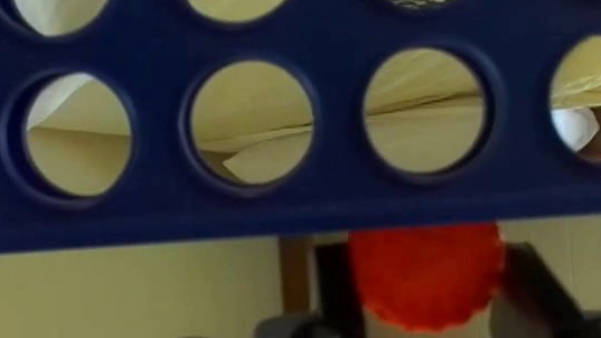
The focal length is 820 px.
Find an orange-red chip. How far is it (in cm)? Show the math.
Pixel: (423, 268)
Opposite edges: (424, 228), (431, 332)
Apparent size = sqrt((431 - 424)^2 + (332 - 228)^2) = 104 px
Real size: about 2.1 cm
Depth = focal length * real size / apparent size = 820 * 2.1 / 104 = 16.6 cm
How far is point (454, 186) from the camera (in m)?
0.164
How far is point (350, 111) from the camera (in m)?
0.163
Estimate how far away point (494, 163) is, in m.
0.163
